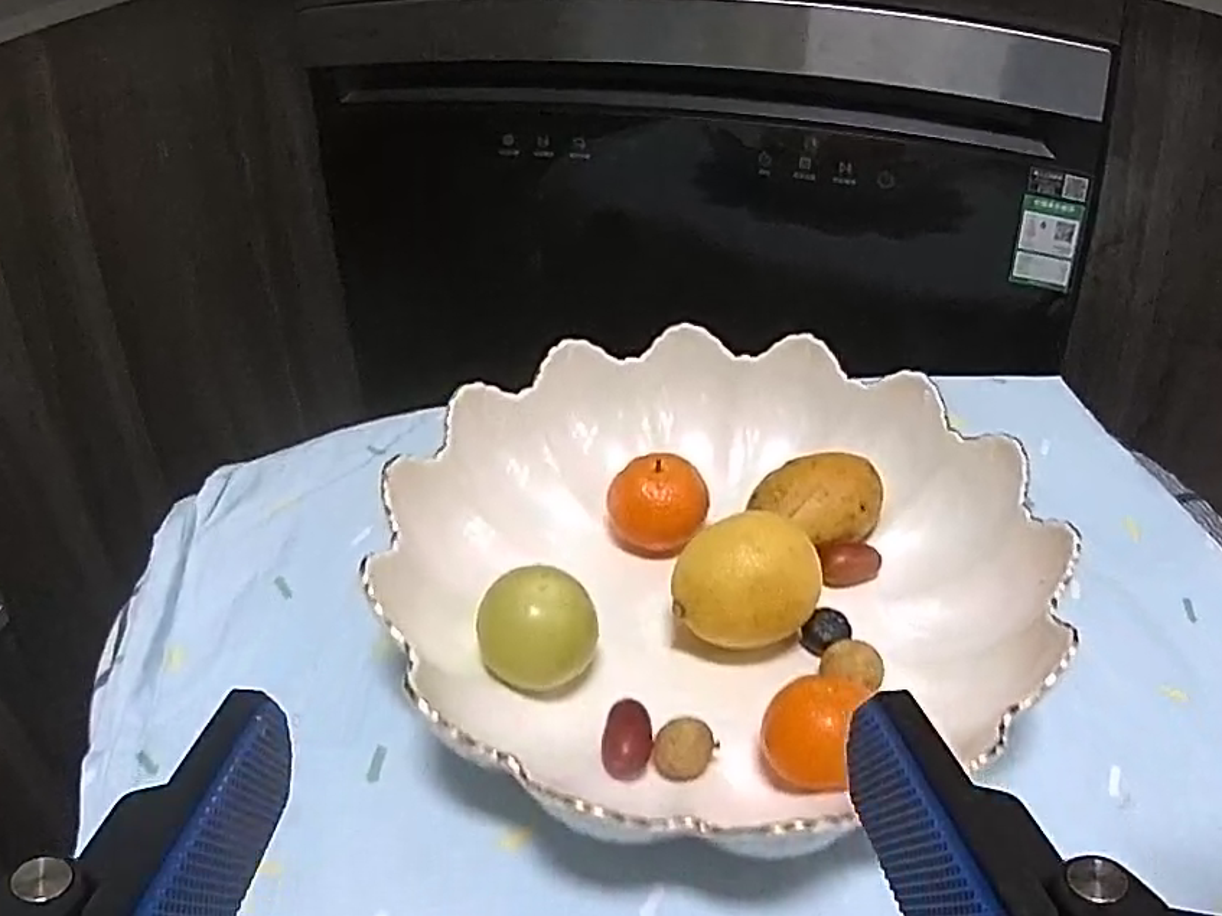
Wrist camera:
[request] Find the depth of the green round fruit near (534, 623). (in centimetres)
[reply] It's 32.7 centimetres away.
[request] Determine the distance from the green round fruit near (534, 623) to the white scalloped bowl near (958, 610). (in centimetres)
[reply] About 18.6 centimetres, straight-line.
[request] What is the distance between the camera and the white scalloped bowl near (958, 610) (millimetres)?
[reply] About 358 millimetres.
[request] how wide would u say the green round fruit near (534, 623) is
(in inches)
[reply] 1.8 inches
